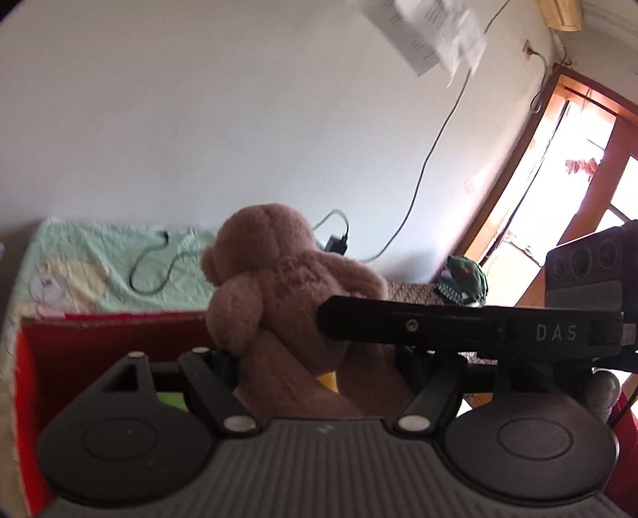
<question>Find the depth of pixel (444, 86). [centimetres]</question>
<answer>Roughly 77.9 cm from the viewpoint.</answer>
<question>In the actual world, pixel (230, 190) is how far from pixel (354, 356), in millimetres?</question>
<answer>Approximately 615 mm.</answer>
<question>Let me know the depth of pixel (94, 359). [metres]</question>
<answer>Somewhere near 0.214 m.</answer>
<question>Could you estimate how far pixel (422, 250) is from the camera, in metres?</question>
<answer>About 1.327 m.</answer>
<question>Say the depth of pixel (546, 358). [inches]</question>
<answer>Pixel (546, 358) sits about 3.1 in away.</answer>
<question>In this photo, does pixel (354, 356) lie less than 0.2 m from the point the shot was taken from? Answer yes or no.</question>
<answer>Yes</answer>
